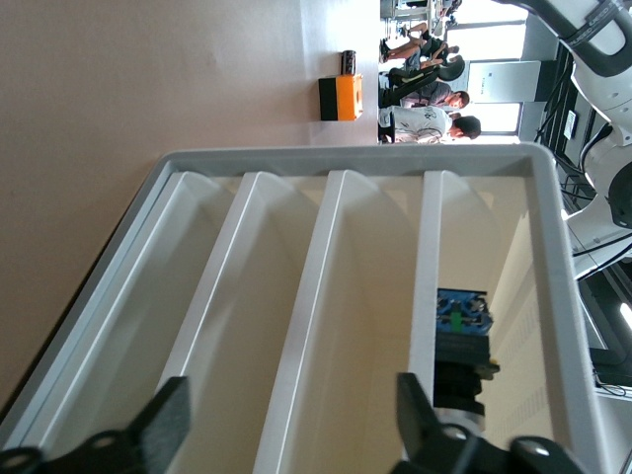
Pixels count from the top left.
Depth ordering question: the spot at pixel <180, 163> in front of the spot at pixel <60, 27> relative to the camera? Format: JSON
Answer:
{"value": false}
does the camera sit more than 40 centimeters from the spot at pixel <540, 360>
Format: JSON
Answer:
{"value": false}
Between the spot at pixel <406, 216> and the spot at pixel <75, 318>, what's the distance in centimetres? Format: JSON
Answer:
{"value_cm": 22.8}
Please report the distance between the lens and the spot at pixel <477, 162>. Answer in centimetres. Format: JSON
Answer:
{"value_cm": 25.1}
Between the spot at pixel <151, 72> and the spot at pixel <75, 318>, which is further from where the shot was taken? Format: JSON
Answer:
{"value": "spot at pixel <151, 72>"}
Along the viewing direction, how far away is the spot at pixel <406, 216> in centimetres? Format: JSON
Answer:
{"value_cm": 28.0}
